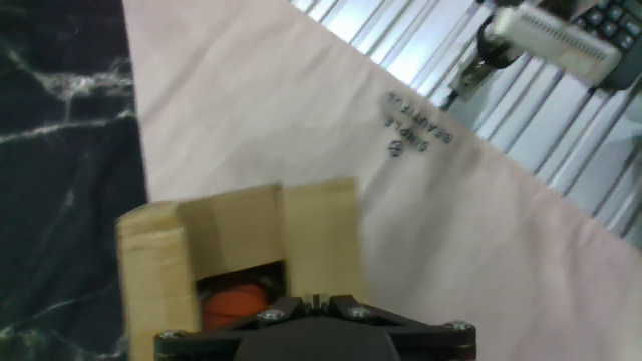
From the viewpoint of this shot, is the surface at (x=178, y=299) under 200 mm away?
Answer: No
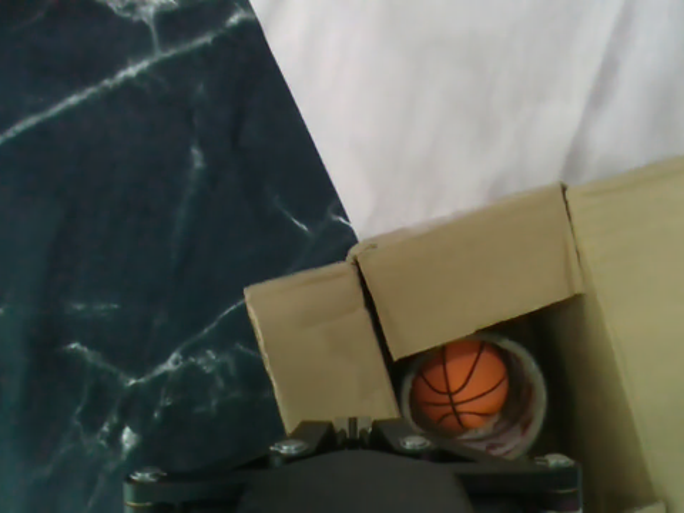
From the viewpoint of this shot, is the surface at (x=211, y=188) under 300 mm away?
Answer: No
